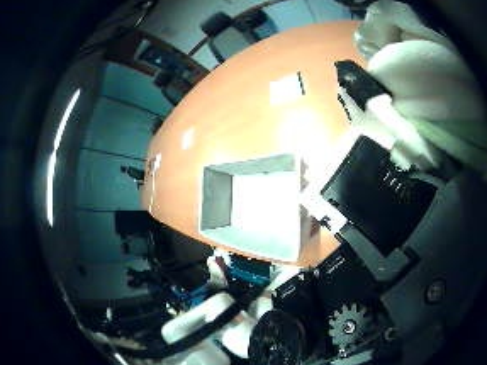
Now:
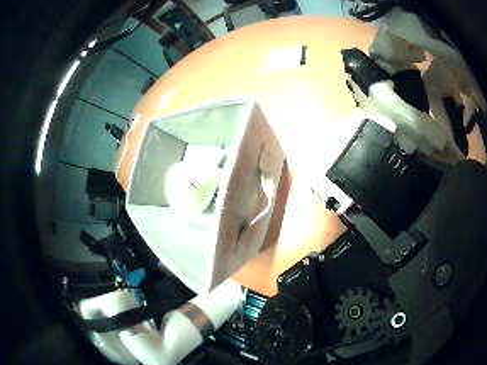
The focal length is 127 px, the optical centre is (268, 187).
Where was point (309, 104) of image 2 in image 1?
[319, 128]
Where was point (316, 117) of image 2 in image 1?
[326, 138]
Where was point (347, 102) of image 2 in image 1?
[344, 119]
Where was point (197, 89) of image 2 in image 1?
[220, 127]
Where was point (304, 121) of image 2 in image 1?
[319, 142]
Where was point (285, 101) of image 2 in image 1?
[301, 129]
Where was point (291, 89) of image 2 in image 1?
[302, 118]
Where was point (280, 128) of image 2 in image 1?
[304, 151]
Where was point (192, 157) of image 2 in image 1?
[241, 184]
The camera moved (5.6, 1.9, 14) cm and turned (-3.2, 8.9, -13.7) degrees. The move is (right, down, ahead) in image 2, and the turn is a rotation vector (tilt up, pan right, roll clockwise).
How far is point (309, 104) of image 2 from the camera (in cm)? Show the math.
In image 1: (319, 128)
Lens distortion: too large to triangulate
Depth by eye ≈ 26.7 cm
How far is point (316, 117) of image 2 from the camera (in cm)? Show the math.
In image 1: (326, 138)
Lens distortion: too large to triangulate
Depth by eye ≈ 25.7 cm
